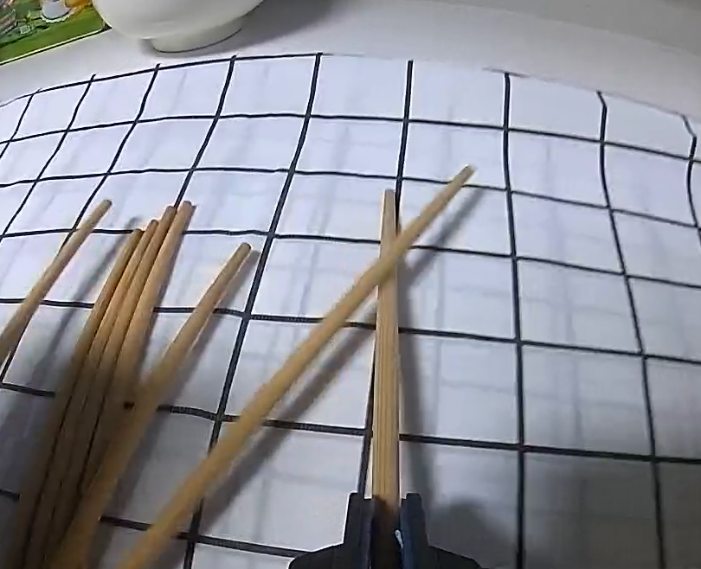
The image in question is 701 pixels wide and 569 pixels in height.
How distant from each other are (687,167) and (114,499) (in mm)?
283

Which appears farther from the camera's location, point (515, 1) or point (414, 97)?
point (515, 1)

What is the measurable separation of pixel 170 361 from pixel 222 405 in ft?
0.084

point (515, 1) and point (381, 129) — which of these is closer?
point (381, 129)

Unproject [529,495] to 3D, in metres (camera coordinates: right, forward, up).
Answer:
(0.053, 0.141, -0.061)

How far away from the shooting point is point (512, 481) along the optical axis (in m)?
0.145

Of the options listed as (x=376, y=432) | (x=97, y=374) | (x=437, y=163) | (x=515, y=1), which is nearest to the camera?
(x=376, y=432)

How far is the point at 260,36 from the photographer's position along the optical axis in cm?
34.3

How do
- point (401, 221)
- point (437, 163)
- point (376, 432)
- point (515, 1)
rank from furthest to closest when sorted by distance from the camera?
1. point (515, 1)
2. point (437, 163)
3. point (401, 221)
4. point (376, 432)

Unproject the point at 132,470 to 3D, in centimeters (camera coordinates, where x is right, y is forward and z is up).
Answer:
(-6.9, 15.0, -5.6)

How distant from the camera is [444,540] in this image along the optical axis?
134 millimetres

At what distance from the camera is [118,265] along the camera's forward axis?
0.201 meters

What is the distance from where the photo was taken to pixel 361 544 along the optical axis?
0.093m

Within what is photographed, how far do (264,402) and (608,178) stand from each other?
0.611 ft

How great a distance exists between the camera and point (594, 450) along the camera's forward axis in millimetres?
150

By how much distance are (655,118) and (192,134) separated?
0.230 m

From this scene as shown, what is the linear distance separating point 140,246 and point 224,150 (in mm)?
68

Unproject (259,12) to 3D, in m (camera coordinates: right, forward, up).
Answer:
(-0.072, 0.375, 0.216)

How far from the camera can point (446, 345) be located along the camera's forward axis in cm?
17.6

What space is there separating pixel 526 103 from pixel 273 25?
0.208m

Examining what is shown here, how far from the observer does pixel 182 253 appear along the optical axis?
0.206m

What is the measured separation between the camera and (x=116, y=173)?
244mm

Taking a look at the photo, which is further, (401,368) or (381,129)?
(381,129)
